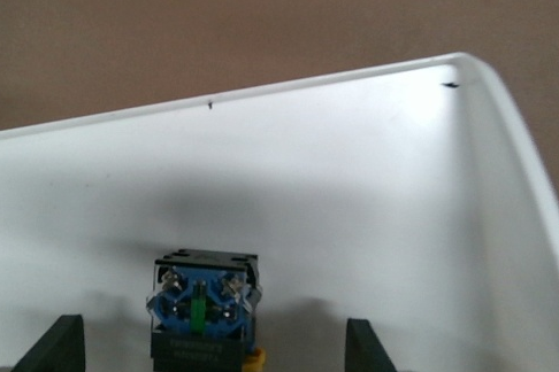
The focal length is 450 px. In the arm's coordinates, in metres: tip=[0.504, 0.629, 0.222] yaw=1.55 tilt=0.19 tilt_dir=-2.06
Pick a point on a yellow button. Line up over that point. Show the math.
Yellow button: pixel (203, 315)
Where the gripper would land: (218, 326)
Gap right in the image ~ -0.002 m
Gap up in the image ~ 0.010 m
Image right, in the arm's axes = (cos(yaw), sin(yaw)) = (cos(1.55), sin(1.55)) = (0.021, 1.000)
Image up, in the arm's axes = (-sin(yaw), cos(yaw)) = (-1.000, 0.021)
Move = gap right * image right + gap up * image up = -0.002 * (0.021, 1.000) + 0.010 * (-1.000, 0.021) = (-0.010, -0.002) m
Target = tip + move = (0.504, 0.629) + (-0.010, -0.002) = (0.494, 0.627) m
Length of the move = sqrt((-0.010)**2 + (-0.002)**2) = 0.010 m
Already lined up (within 0.02 m)? 0.010 < 0.02, so yes
